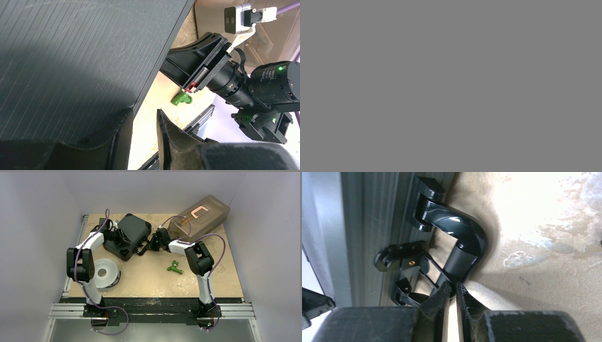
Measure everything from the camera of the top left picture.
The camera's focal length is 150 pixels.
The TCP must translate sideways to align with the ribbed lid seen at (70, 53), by 39 mm left.
